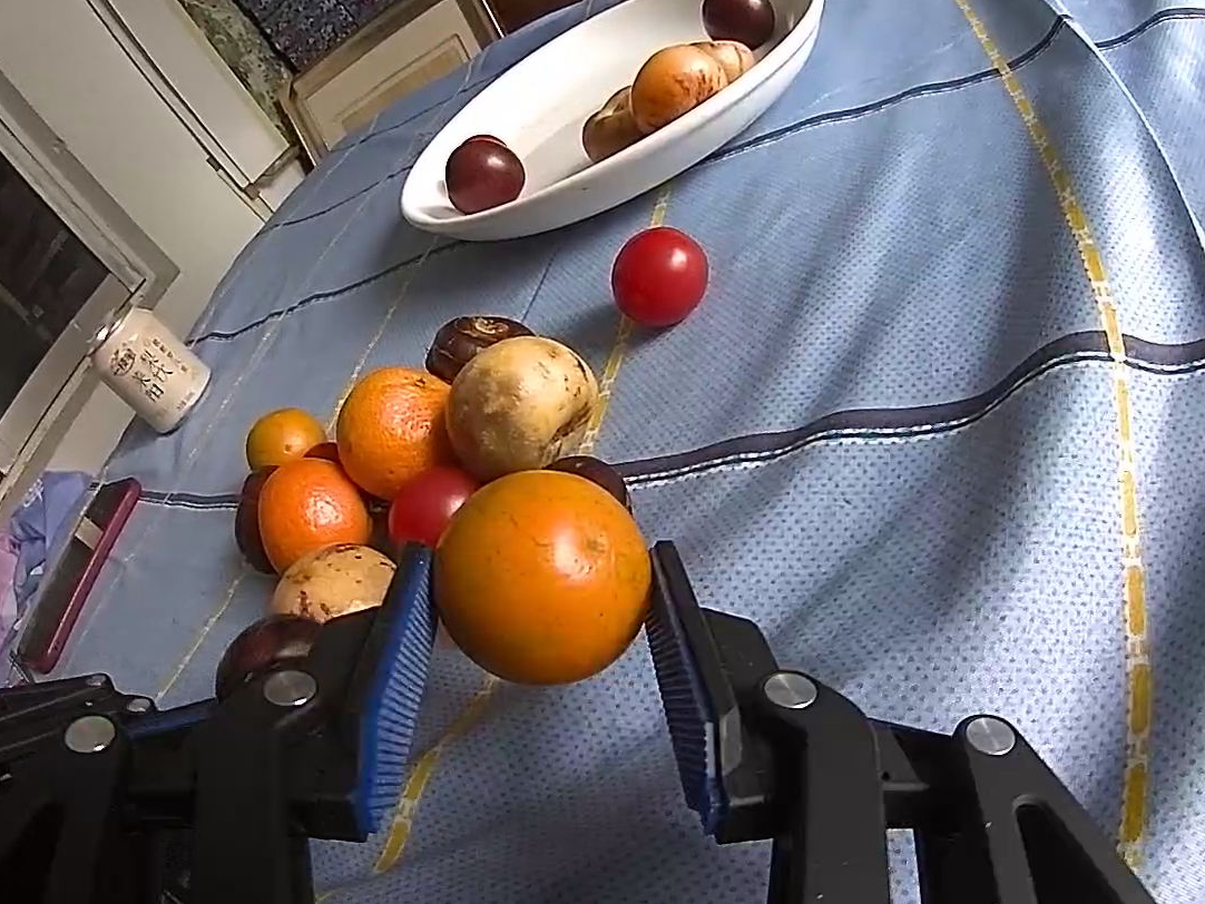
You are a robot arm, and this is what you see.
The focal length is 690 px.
From the image, the width of the small orange fruit is estimated at 1.4 in.
From the viewpoint of this photo, the phone is 14.9 in away.
The estimated depth of the can from the camera is 17.3 in.
Between the blue tablecloth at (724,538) and the small orange fruit, the one that comes first in depth is the small orange fruit.
